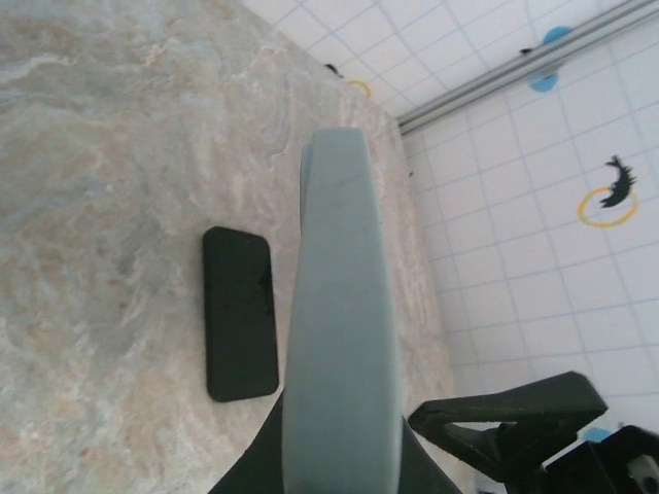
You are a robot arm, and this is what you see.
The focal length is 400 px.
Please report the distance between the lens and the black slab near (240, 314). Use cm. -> Around 35 cm
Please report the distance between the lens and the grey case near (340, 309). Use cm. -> Around 6 cm
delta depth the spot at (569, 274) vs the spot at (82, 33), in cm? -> Around 36 cm
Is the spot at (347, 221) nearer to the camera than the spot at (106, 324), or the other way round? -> The spot at (347, 221)
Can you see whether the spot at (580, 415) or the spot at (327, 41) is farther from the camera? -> The spot at (327, 41)
